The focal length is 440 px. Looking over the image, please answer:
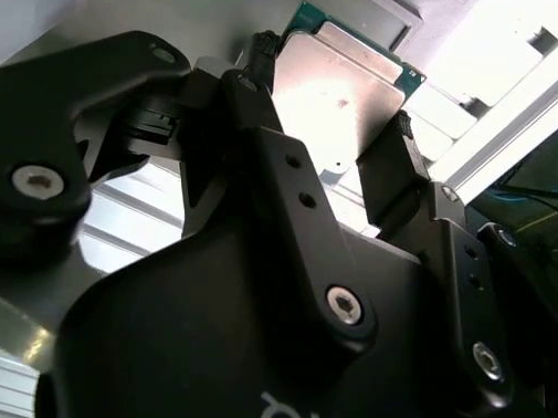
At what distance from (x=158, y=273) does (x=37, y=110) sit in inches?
1.40

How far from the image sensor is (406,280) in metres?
0.09

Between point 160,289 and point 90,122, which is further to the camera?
point 90,122

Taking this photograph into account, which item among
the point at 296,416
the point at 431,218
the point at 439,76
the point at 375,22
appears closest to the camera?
the point at 296,416

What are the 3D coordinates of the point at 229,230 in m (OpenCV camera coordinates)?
(-0.009, 0.004, 0.082)

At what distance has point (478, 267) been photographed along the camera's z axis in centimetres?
9.8

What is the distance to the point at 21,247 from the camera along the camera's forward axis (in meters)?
0.06

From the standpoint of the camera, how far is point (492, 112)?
0.21 m

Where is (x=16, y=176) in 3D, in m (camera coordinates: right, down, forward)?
(-0.037, -0.005, 0.063)

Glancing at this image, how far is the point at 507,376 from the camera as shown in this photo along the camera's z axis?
0.248ft

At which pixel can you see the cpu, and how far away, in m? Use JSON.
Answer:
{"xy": [343, 83], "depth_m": 0.141}

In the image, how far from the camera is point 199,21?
0.19 m

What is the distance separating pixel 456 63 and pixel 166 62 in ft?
0.48

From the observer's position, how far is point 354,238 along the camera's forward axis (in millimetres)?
95

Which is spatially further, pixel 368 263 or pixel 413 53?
pixel 413 53

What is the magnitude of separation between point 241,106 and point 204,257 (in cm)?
4.4

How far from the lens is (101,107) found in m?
0.09

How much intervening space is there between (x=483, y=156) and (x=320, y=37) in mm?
139
